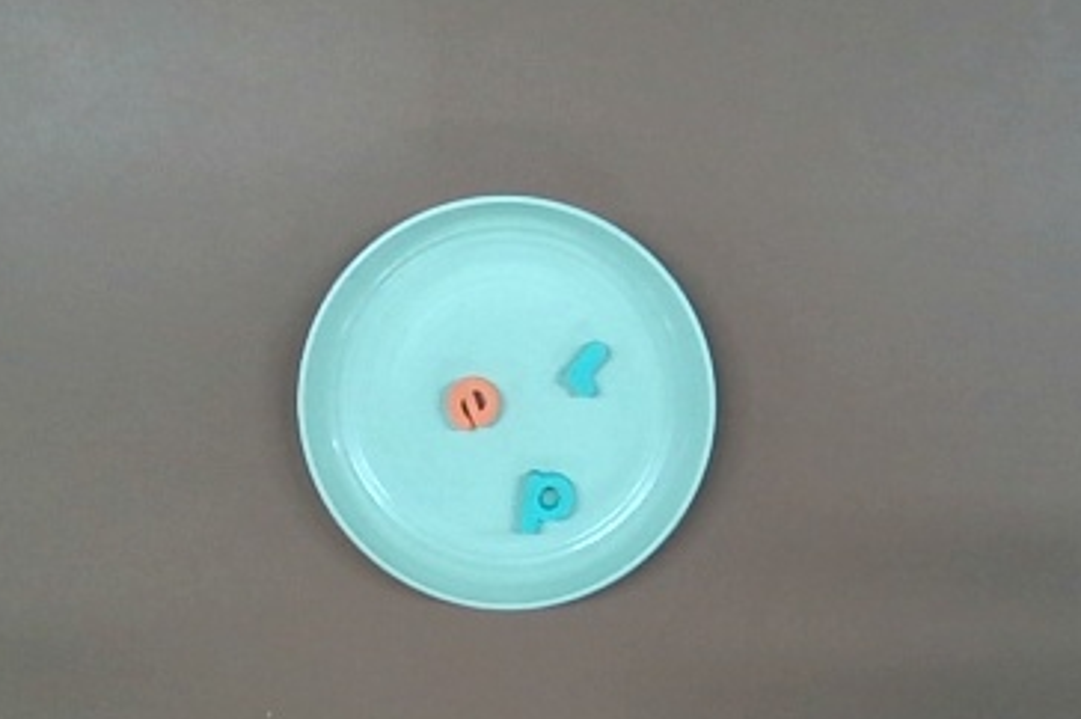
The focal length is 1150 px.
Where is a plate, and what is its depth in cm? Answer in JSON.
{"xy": [506, 375], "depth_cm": 56.4}
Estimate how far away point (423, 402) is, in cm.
56.7
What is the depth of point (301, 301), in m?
0.567
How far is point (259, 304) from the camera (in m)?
0.568
